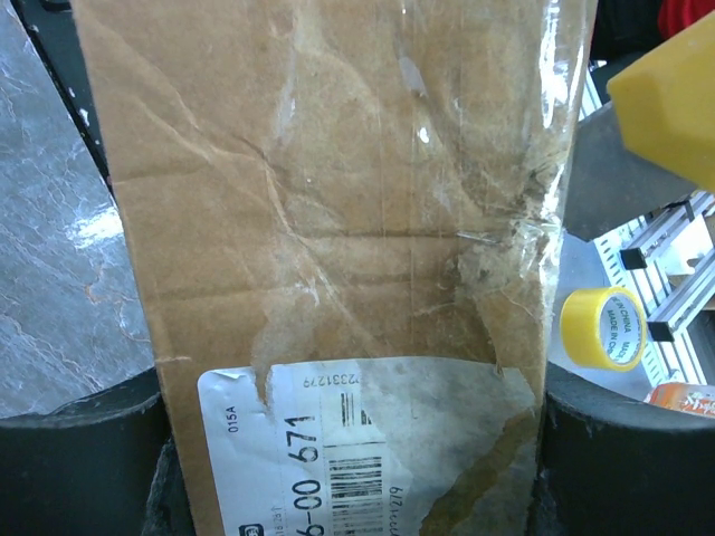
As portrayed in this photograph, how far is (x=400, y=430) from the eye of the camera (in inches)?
3.03

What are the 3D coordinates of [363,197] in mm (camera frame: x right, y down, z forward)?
(0, -11, 66)

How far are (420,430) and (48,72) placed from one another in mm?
355

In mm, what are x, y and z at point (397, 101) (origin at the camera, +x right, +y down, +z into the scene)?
(5, -24, 63)

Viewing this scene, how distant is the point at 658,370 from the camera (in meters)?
0.588

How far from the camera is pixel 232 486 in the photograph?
80mm

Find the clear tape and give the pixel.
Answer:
[492,168]

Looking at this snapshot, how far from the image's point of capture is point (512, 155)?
0.065 meters

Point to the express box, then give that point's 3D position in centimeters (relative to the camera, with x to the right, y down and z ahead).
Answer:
[336,201], at (-0.4, -1.0, 6.6)

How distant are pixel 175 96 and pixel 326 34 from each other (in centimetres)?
2.3

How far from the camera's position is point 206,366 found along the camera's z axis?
0.073 metres

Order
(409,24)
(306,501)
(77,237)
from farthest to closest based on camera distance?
(77,237) > (306,501) > (409,24)

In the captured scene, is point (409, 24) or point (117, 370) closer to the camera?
point (409, 24)

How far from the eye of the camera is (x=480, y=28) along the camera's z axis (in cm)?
6.0

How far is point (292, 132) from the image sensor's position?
0.207 feet

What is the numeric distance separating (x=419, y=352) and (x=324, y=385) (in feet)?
0.056

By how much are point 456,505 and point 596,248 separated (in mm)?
560

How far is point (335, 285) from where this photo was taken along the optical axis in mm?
70

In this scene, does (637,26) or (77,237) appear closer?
(77,237)
